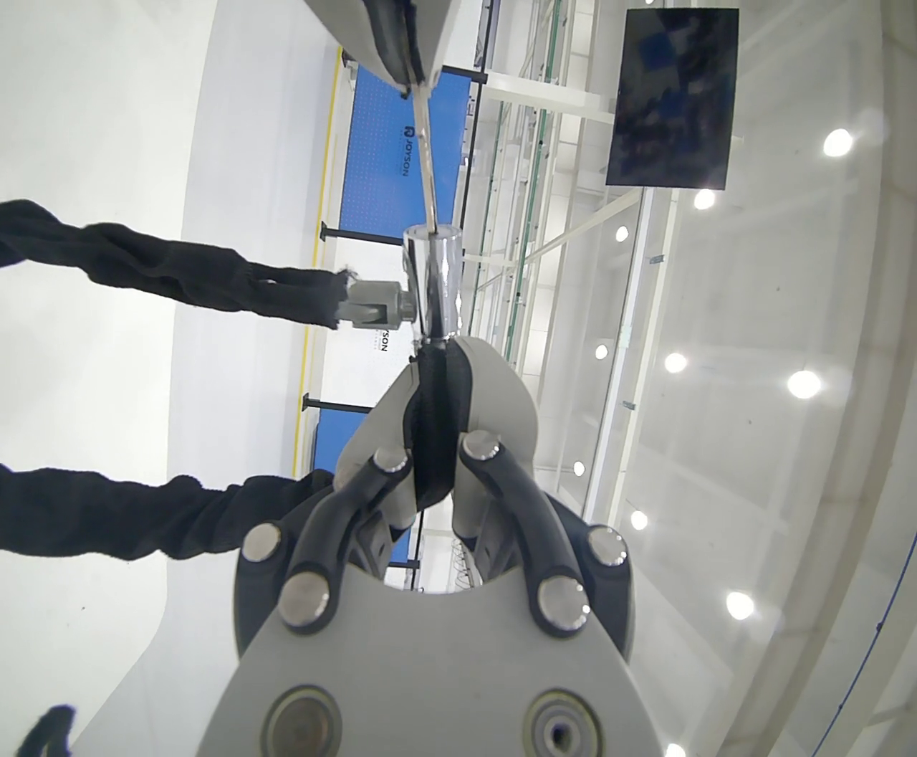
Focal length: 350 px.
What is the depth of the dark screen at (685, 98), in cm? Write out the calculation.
Actual size: about 81.4 cm
Edge pixels: (617, 92), (734, 103)
Apparent size = sqrt((734 - 617)^2 + (103 - 92)^2) = 118 px
Depth = focal length * actual size / apparent size = 350 * 81.4 / 118 = 241.4 cm
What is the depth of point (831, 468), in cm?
310.6
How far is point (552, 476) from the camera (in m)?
5.00
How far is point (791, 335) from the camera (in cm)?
320.2
